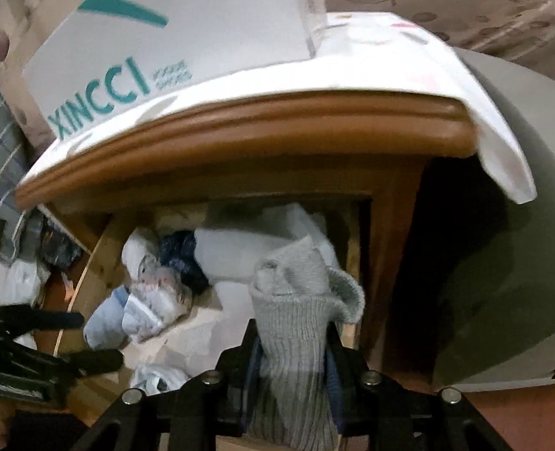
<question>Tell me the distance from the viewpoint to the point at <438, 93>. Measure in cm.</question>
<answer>8.8 centimeters</answer>
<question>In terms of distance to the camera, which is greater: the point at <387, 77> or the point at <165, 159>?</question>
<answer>the point at <165, 159></answer>
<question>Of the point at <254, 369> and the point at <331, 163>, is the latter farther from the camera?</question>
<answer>yep</answer>
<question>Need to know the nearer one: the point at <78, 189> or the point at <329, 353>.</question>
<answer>the point at <329, 353></answer>
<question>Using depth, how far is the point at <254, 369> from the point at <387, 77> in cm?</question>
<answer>13.7 centimeters</answer>
